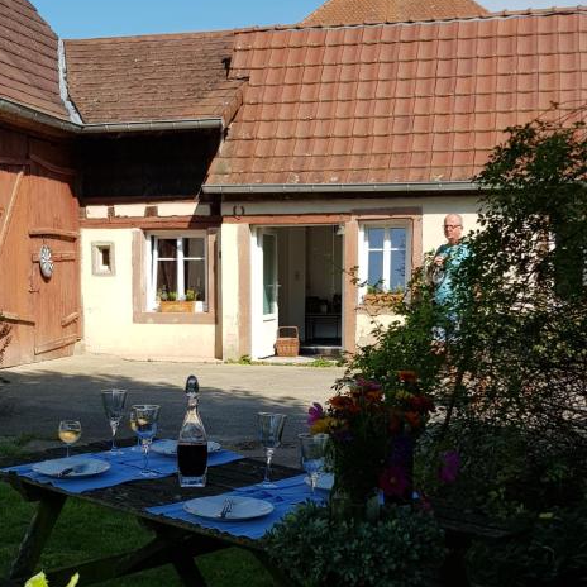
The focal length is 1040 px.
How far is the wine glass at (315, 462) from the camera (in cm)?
360.5
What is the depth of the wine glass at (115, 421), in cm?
442.6
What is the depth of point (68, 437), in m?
4.23
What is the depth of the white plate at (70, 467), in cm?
399.6
